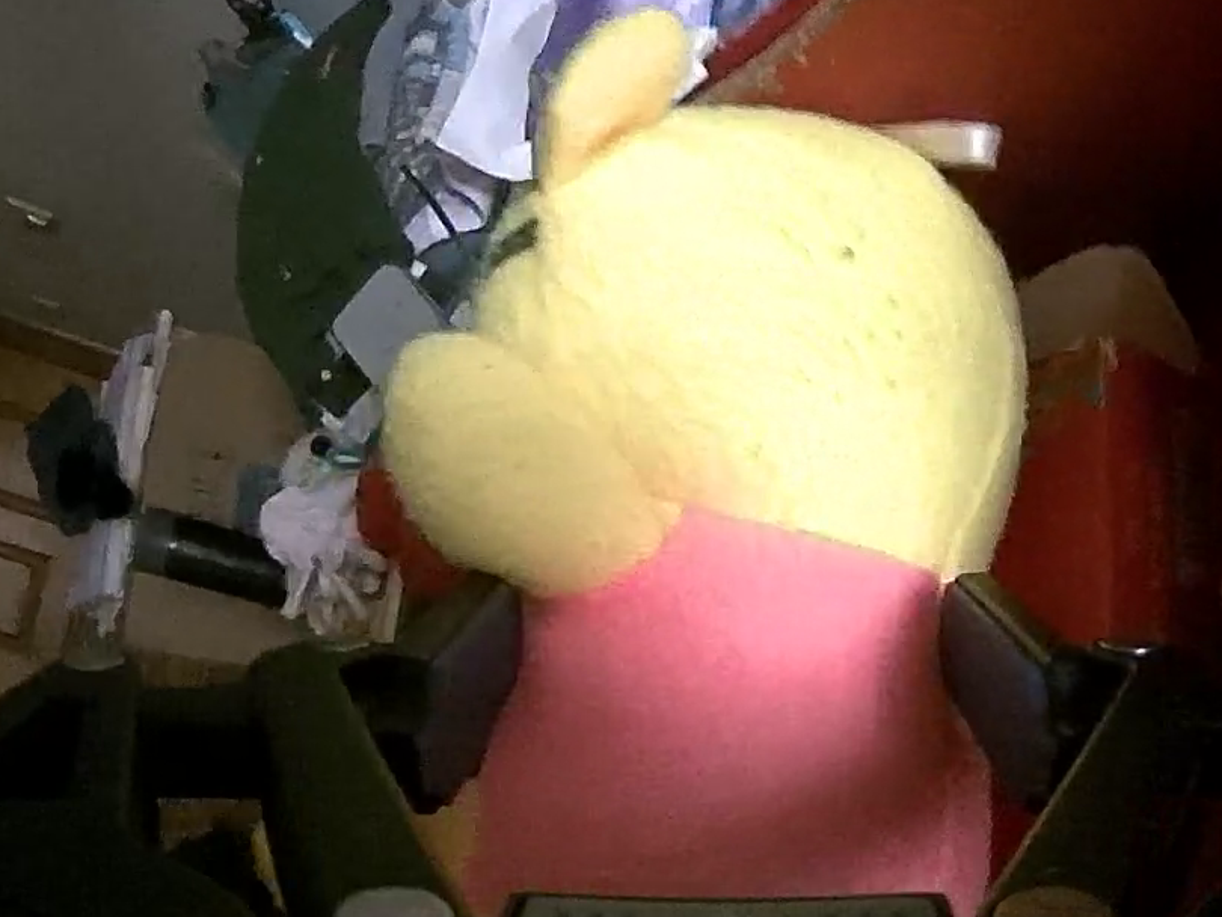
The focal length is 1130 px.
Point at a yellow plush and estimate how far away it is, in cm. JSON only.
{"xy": [727, 406], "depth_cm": 12.5}
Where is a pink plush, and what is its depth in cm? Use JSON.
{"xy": [735, 720], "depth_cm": 10.7}
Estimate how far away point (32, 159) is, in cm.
121.2
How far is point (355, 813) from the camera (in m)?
0.07
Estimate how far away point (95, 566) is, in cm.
100.4
